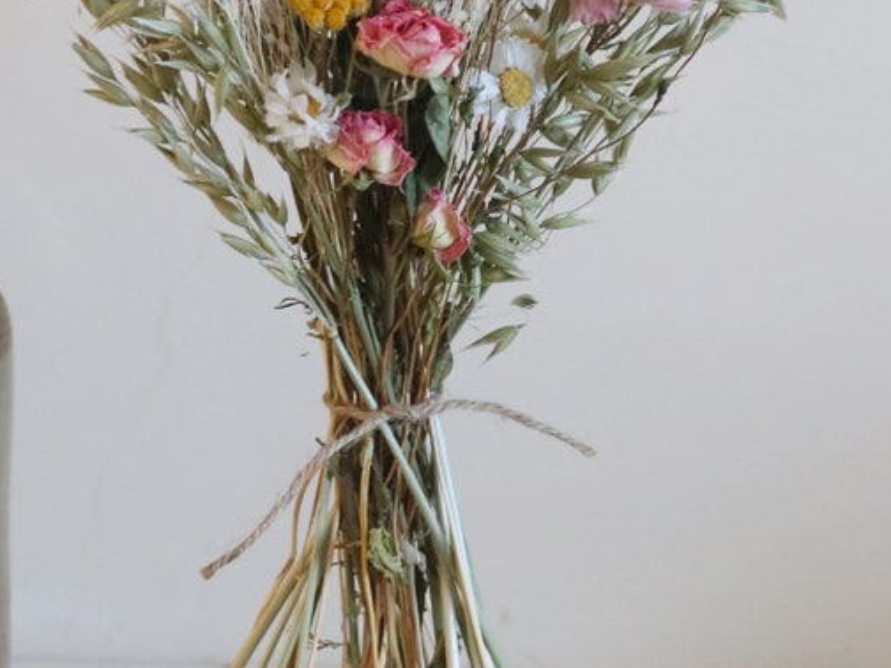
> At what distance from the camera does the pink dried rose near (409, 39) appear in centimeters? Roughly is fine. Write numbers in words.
eighty-five centimetres
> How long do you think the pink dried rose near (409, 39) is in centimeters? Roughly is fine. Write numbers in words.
three centimetres
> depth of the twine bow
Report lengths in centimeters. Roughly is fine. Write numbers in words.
ninety-one centimetres
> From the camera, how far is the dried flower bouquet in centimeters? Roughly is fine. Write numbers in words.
eighty-six centimetres
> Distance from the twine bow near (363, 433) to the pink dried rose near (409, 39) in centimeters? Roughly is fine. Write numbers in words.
thirteen centimetres
